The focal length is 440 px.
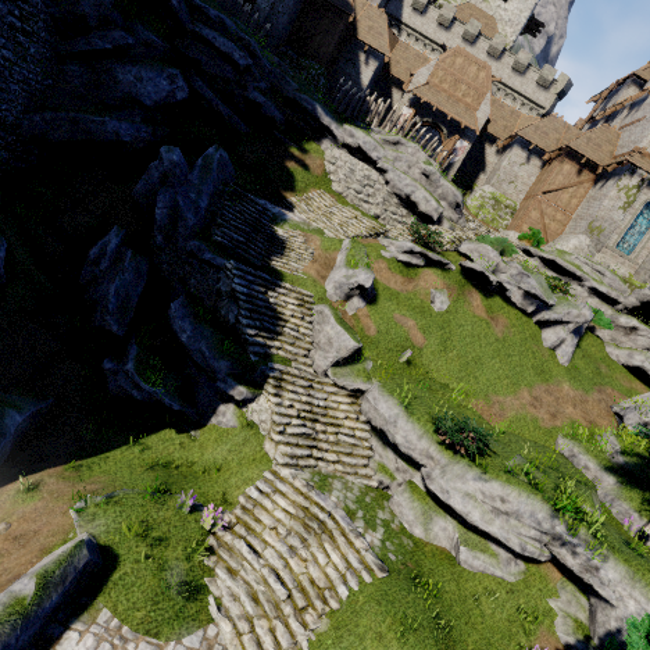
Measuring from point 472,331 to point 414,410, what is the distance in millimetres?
7697

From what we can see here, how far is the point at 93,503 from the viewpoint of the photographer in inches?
425

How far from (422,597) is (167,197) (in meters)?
16.4

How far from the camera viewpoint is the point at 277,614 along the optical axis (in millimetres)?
10112

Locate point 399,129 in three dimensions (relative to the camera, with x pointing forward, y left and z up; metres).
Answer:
(29.62, -5.00, 12.98)

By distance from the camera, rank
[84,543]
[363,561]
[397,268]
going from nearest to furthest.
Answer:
[84,543] < [363,561] < [397,268]

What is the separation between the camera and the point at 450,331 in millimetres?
20565

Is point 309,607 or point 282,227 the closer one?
point 309,607

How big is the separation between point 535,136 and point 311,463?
31669 millimetres

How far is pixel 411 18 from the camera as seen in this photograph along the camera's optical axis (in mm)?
45891

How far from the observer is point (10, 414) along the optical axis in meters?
12.5

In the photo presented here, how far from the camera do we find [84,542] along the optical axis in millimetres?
8974

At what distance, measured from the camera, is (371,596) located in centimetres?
1027

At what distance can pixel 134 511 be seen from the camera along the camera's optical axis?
36.1 ft

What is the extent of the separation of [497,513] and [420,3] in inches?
1982

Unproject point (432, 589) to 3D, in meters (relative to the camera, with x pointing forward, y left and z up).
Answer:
(11.03, -2.73, -6.67)

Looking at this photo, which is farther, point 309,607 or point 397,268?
point 397,268

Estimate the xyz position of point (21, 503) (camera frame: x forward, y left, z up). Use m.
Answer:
(11.35, 7.59, -4.48)

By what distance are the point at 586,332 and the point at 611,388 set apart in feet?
12.6

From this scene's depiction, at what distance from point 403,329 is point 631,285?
64.5 ft

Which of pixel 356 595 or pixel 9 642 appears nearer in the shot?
pixel 9 642

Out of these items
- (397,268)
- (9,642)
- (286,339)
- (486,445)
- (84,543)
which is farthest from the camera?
(397,268)

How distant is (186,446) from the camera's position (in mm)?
14235
